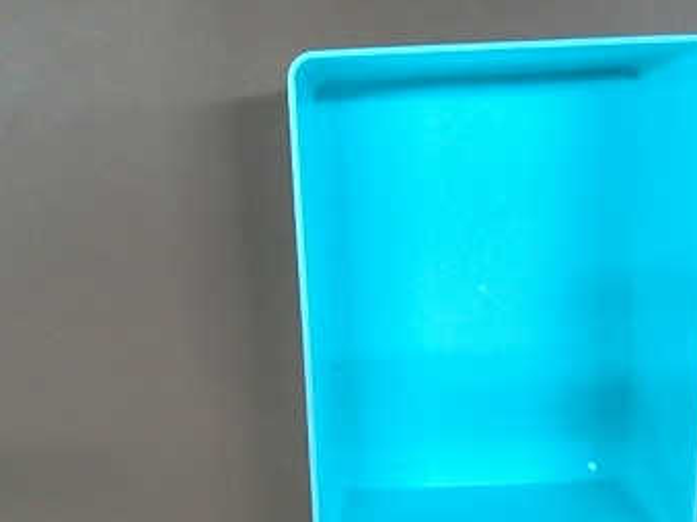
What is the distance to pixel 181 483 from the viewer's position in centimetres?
54.7

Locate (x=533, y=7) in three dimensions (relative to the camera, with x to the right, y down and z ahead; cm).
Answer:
(11.3, -15.5, 49.3)

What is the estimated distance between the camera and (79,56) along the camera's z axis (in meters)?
0.498

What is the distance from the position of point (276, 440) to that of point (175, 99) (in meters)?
0.235

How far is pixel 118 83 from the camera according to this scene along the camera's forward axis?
19.71 inches

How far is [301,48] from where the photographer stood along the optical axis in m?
0.498

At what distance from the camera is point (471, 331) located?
1.734 ft

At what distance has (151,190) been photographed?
0.512 metres

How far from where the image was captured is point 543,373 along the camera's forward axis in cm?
53.2

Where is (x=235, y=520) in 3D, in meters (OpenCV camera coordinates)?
(-0.080, 0.183, 0.551)

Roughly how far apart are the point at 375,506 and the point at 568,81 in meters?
0.302

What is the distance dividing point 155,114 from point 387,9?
0.158m

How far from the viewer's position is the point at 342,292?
522 millimetres

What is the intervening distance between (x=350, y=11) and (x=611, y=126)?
0.582ft

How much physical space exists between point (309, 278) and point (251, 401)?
13.9 centimetres

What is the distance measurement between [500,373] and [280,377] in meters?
0.148

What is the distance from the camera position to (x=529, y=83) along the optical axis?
499 millimetres

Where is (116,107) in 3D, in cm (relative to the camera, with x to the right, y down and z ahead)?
(-14.6, -9.6, 50.3)
